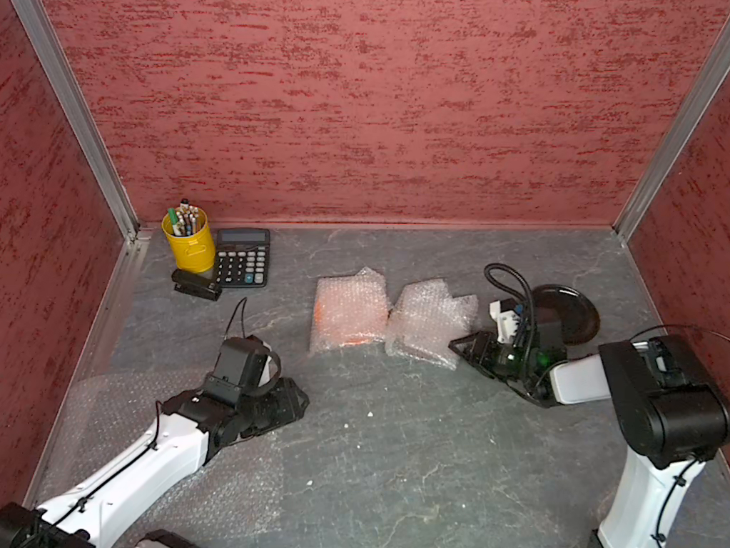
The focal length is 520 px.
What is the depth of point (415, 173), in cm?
114.1
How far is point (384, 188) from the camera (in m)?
1.175
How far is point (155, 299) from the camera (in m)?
1.101
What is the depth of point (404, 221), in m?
1.265
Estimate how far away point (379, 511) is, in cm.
83.4
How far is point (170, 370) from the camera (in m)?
0.997
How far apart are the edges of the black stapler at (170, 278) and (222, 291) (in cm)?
11.9
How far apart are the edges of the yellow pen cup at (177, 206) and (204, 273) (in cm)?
18.4
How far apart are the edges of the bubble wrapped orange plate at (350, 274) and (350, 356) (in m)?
0.173
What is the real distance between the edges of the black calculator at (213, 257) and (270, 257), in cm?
12.6
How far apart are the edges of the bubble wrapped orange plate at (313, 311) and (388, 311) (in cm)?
15.1
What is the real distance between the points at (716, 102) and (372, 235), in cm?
72.5
